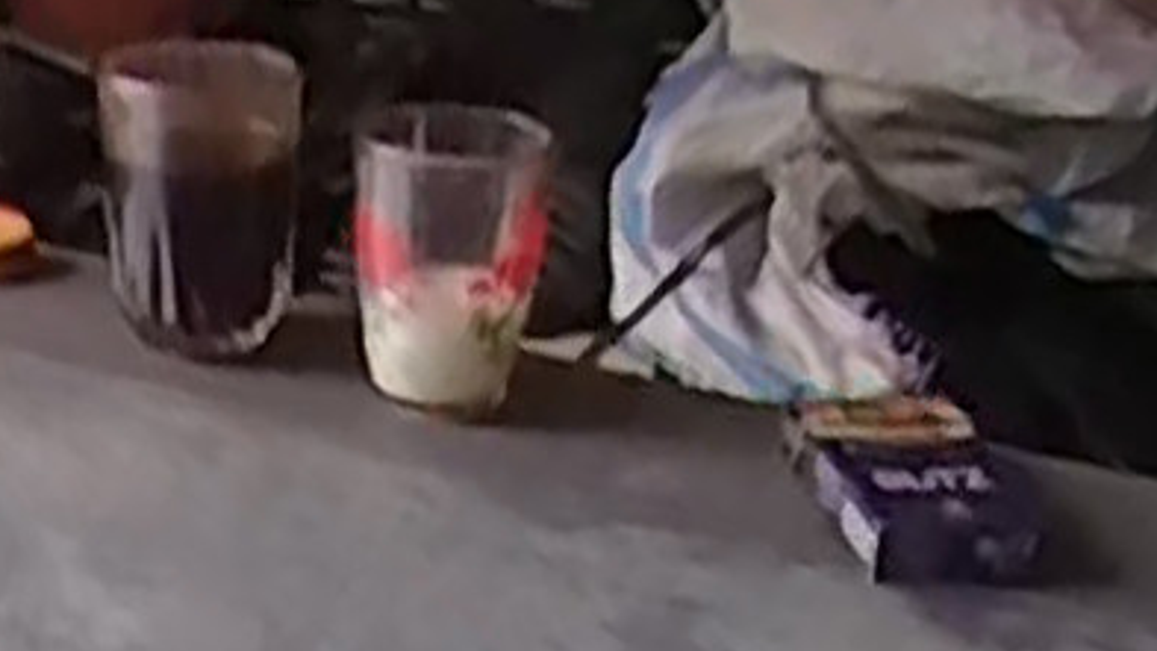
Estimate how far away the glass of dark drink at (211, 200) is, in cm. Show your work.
Edges: (202, 40), (202, 362)
True size ≈ 11.6 cm
Apparent size = 362 - 40 = 322 px
Focal length ≈ 2050 px
Distance from the camera = focal length × true size / apparent size = 2050 × 11.6 / 322 = 73.9 cm
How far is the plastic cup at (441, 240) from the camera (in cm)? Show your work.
Edges: (456, 103), (437, 411)
True size ≈ 10.7 cm
Apparent size = √((456 - 437)² + (411 - 103)²) = 309 px
Distance from the camera = focal length × true size / apparent size = 2050 × 10.7 / 309 = 71.0 cm
